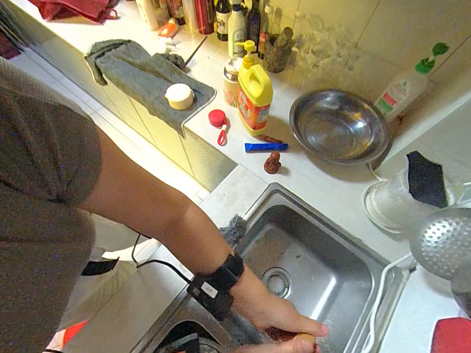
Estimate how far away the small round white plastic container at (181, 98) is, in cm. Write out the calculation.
Endpoints: (164, 96), (194, 96)
Real size ≈ 11.0 cm
Size in pixels = 194 - 164 = 30 px
Focal length ≈ 200 px
Distance = focal length * real size / size in pixels = 200 * 11.0 / 30 = 73.3 cm
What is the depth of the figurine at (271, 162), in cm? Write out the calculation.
Endpoints: (272, 151), (272, 174)
Real size ≈ 7.2 cm
Size in pixels = 174 - 151 = 23 px
Distance = focal length * real size / size in pixels = 200 * 7.2 / 23 = 62.6 cm
